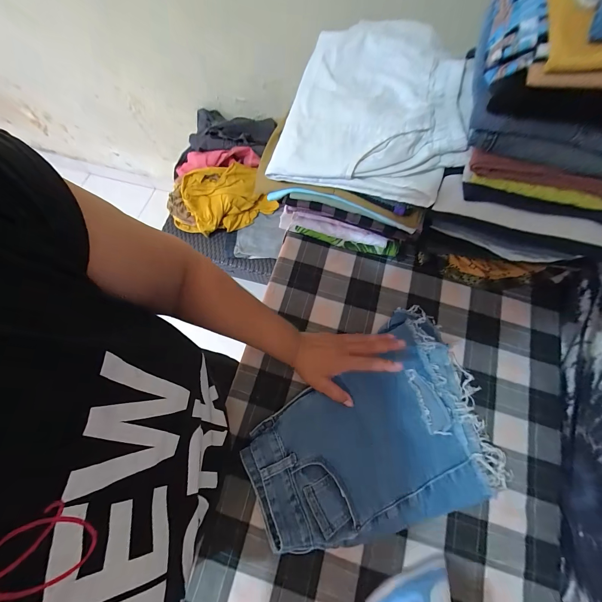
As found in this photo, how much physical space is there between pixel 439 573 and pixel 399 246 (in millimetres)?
473

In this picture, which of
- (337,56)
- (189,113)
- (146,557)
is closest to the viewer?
(146,557)

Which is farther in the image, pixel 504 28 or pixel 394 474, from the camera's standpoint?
pixel 394 474

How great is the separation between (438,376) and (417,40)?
1.706 ft

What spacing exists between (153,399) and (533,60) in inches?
17.69

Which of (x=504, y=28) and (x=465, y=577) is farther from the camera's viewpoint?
(x=465, y=577)

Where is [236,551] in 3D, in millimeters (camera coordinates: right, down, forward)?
(-87, 338, 374)

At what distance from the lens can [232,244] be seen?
984 mm

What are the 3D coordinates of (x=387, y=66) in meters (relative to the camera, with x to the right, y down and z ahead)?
(0.126, -0.340, 0.400)

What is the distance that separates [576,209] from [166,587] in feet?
1.831

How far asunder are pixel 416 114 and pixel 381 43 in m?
0.152

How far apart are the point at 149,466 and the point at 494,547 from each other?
468 mm

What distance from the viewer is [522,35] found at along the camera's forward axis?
0.817 ft

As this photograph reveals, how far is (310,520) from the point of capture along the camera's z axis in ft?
1.160

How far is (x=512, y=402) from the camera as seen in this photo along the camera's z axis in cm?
43.8

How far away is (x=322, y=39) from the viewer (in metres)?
0.482

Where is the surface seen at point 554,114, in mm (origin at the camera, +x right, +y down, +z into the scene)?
(242, -178, 264)

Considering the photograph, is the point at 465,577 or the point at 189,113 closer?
the point at 465,577

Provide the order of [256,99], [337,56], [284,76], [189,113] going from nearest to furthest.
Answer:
1. [337,56]
2. [284,76]
3. [256,99]
4. [189,113]

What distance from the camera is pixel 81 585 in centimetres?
16.0

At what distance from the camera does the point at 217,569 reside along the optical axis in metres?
0.367

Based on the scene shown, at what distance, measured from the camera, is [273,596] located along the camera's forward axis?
35.8cm

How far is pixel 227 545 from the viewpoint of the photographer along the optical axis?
0.376m
